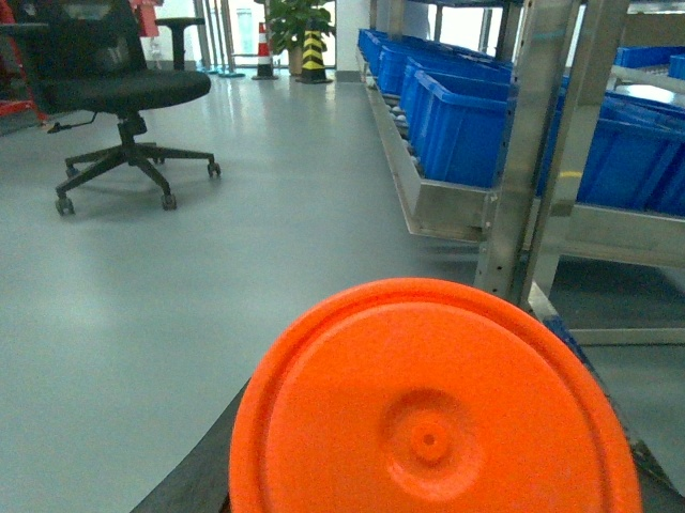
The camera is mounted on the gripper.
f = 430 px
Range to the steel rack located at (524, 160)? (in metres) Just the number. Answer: 0.705
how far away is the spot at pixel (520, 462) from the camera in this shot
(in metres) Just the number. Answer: 0.065
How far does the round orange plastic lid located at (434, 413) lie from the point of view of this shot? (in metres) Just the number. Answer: 0.067
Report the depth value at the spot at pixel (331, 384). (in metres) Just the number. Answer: 0.069
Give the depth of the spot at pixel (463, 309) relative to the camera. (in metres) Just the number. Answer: 0.068
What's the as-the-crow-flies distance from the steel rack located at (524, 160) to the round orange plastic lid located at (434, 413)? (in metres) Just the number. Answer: 0.722
